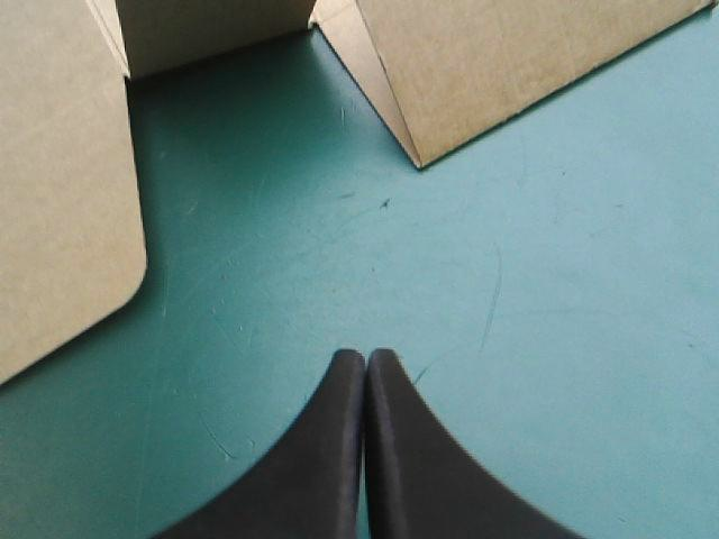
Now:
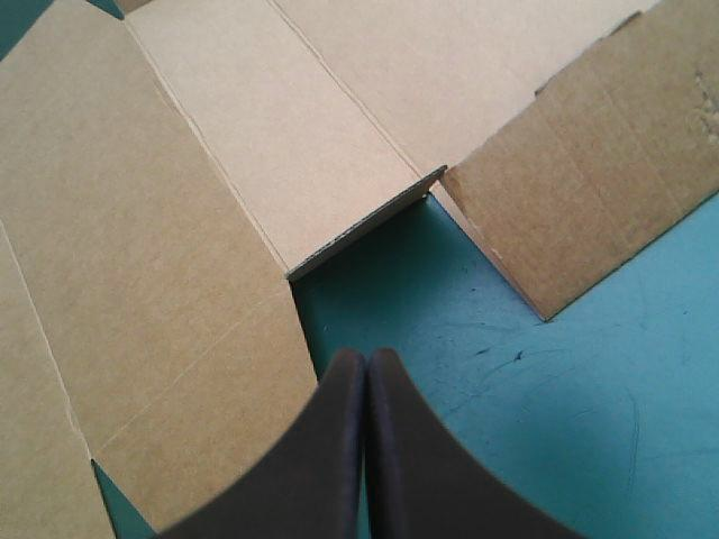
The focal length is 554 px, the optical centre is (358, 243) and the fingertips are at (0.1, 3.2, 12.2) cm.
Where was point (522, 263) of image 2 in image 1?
[409, 82]
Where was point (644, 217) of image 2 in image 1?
[539, 65]
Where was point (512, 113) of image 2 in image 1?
out of view
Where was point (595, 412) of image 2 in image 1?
[458, 265]
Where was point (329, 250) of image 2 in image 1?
[183, 55]
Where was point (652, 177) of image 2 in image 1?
[554, 19]
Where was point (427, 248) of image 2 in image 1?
[300, 80]
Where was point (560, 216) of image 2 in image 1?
[457, 34]
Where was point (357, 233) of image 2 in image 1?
[221, 38]
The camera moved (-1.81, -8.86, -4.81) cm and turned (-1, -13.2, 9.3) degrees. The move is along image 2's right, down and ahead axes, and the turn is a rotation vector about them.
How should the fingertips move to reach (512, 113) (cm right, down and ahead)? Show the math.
Match in image 1: out of view, so can't triangulate
Estimated depth ≈ 33.5 cm
Right of the camera = (x − centre x) × depth ÷ focal length = (512 − 358) × 33.5 ÷ 554 = 9.3 cm
Down from the camera = (y − centre y) × depth ÷ focal length = (113 − 243) × 33.5 ÷ 554 = -7.9 cm
Offset = (right, down, depth) − fingertips = (9.3, -7.9, 33.5) − (0.1, 3.2, 12.2) = (9.2, -11.1, 21.3) cm
Between the fingers? no
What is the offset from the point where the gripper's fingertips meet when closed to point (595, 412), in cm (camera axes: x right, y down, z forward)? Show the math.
Match in image 1: (458, 265)
Lens distortion: small
Corrected for the turn = (458, 265) rotated by (1, 13.2, -9.3) degrees = (599, 228)
Parallax in y = 228 − 412 = -184 px
Pixels from centre = 228 − 243 = -15 px
Depth = (focal length × move down − pixels from centre × move ahead) ÷ parallax = (554 × (-8.86) − (-15) × (-4.81)) ÷ (-184) = (-4908.44 − 72.15) ÷ (-184) = -4980.59 ÷ (-184) = 27.1 cm
Right of the camera = (x − centre x) × depth ÷ focal length = (595 − 358) × 27.1 ÷ 554 = 11.6 cm
Down from the camera = (y − centre y) × depth ÷ focal length = (412 − 243) × 27.1 ÷ 554 = 8.3 cm
Offset = (right, down, depth) − fingertips = (11.6, 8.3, 27.1) − (0.1, 3.2, 12.2) = (11.5, 5.1, 14.9) cm
Between the fingers? no
